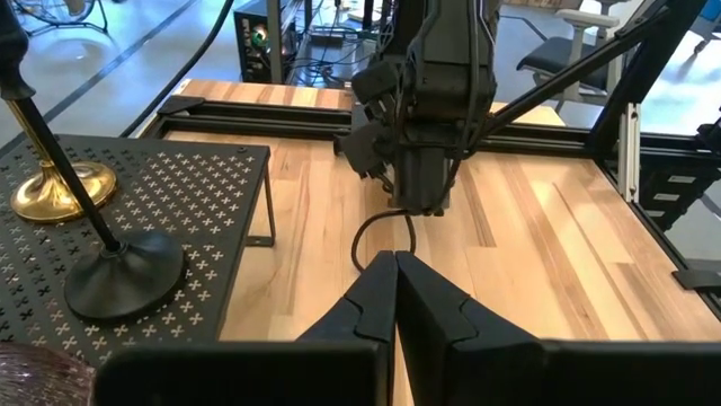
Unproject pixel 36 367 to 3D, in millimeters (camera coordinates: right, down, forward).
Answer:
(-146, 72, 162)

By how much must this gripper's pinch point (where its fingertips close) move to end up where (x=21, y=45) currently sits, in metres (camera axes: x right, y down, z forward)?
(-0.142, -0.081, 0.031)

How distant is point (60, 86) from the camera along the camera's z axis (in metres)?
2.388

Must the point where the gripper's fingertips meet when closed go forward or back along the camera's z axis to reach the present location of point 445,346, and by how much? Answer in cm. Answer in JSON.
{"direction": "back", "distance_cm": 4.9}

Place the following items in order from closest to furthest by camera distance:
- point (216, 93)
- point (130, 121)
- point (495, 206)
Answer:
point (495, 206), point (216, 93), point (130, 121)

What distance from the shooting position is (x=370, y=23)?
111.68 inches

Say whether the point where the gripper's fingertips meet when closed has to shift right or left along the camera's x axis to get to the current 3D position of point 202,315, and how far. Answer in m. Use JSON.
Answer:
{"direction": "left", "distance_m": 0.109}

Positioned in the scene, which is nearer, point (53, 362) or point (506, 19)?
point (53, 362)

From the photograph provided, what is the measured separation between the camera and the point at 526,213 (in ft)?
1.703

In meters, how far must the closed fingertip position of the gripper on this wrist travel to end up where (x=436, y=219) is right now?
0.399

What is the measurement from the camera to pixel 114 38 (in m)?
3.012

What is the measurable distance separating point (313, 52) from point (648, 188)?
2.364 meters

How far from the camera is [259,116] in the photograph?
63.8 cm

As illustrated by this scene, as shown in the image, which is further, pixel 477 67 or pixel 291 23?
pixel 291 23

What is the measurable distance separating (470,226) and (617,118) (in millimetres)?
324

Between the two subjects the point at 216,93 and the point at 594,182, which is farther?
the point at 216,93

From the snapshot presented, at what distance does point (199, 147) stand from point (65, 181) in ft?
0.563

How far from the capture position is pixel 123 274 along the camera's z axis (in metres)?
0.215

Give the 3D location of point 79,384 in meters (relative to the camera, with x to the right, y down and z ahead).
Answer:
(-0.140, 0.088, 0.179)

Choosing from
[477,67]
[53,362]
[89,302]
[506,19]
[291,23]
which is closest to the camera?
[53,362]

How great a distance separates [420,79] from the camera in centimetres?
28.6

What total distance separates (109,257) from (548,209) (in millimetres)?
527

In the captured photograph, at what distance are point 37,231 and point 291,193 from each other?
291 mm

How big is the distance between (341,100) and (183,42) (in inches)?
119.16

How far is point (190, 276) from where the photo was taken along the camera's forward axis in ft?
0.795

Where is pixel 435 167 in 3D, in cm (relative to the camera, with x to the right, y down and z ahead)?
(6.8, -3.7, 34.6)

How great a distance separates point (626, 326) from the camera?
1.299 ft
